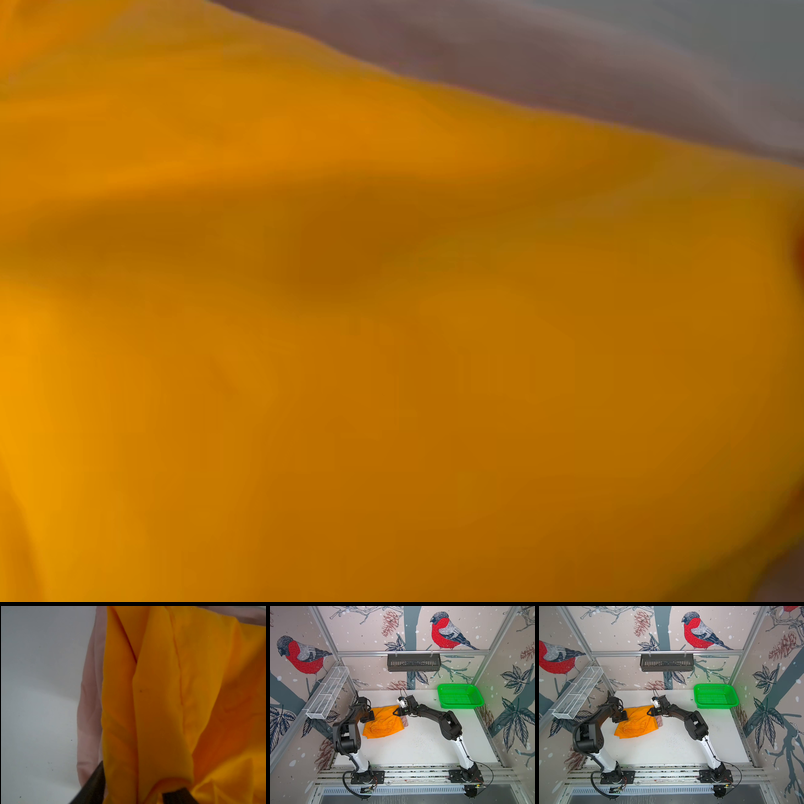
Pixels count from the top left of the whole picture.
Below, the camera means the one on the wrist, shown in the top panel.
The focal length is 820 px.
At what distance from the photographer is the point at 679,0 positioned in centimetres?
17.0

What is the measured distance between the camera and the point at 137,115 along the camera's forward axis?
11.5 centimetres

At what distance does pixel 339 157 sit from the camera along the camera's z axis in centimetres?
11.3

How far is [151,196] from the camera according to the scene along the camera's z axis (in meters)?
0.106

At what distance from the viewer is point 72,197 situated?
108 mm

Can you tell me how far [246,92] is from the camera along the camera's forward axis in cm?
11.6

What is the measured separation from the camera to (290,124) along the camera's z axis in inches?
4.51

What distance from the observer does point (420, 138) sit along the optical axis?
0.114 meters
